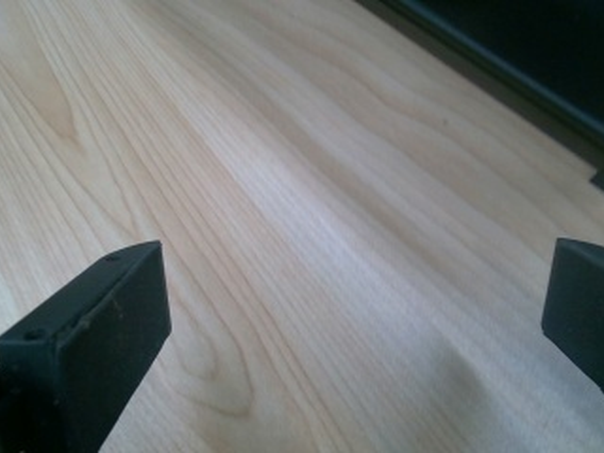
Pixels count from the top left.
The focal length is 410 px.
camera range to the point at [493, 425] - 10.2cm
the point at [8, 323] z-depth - 11.6cm
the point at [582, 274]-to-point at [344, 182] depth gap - 6.3cm
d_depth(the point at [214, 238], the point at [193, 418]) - 2.6cm
